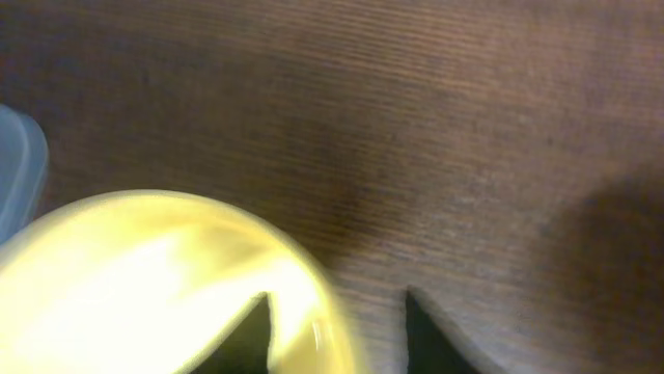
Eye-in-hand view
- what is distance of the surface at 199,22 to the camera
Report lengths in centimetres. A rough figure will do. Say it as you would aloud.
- fourteen centimetres
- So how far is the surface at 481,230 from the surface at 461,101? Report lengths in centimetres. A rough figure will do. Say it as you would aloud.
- five centimetres
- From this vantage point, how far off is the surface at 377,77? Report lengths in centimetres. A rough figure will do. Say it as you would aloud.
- fourteen centimetres
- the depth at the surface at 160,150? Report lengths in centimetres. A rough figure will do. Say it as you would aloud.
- fourteen centimetres
